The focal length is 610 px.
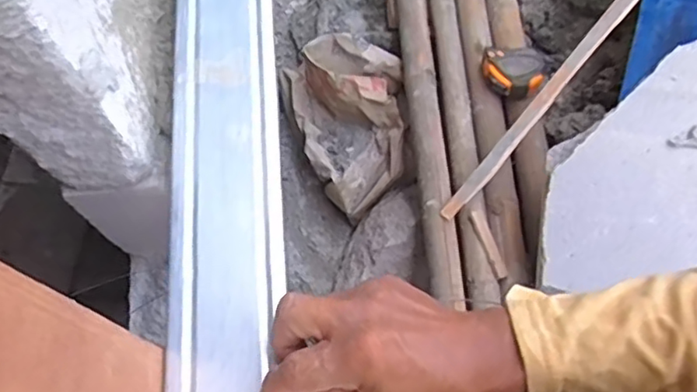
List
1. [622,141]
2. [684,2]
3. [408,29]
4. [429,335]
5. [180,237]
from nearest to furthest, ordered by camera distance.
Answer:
[429,335] → [180,237] → [622,141] → [684,2] → [408,29]

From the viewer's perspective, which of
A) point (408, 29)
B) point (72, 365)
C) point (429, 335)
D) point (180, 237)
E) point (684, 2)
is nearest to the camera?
point (72, 365)

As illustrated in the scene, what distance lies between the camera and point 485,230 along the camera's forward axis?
0.86 meters

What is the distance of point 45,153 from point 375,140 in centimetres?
69.2

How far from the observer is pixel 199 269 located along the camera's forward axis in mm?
377

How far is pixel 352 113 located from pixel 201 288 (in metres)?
0.69

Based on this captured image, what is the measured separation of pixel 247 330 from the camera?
36.1 centimetres

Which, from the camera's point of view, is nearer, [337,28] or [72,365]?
[72,365]

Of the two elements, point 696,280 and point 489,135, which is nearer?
point 696,280

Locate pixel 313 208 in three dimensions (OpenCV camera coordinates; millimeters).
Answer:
(-63, 21, 1080)

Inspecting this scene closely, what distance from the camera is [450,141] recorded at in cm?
94.3

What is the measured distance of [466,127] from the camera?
3.092 ft

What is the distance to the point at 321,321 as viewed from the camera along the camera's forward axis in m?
0.32

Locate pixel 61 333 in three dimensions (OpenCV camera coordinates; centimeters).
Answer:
(-11.3, 5.4, 24.0)

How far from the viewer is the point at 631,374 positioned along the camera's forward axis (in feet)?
1.05

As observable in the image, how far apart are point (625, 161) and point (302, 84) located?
0.57m

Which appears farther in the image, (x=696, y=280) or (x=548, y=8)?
(x=548, y=8)

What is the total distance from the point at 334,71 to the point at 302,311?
75.9cm

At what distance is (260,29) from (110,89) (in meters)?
0.12

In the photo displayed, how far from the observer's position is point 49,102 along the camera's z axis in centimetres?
34.5

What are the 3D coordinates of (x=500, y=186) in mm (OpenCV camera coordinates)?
(226, -14, 906)

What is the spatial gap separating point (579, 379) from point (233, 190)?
233mm

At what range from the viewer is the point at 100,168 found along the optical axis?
0.41 meters
